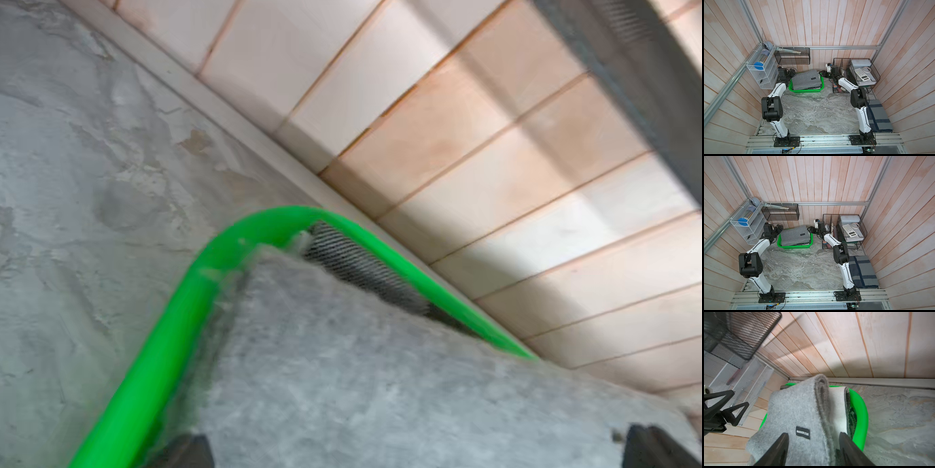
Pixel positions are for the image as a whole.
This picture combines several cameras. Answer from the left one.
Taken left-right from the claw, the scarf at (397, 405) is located 1 cm to the left.
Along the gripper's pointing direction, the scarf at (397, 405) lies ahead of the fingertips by 7 cm.
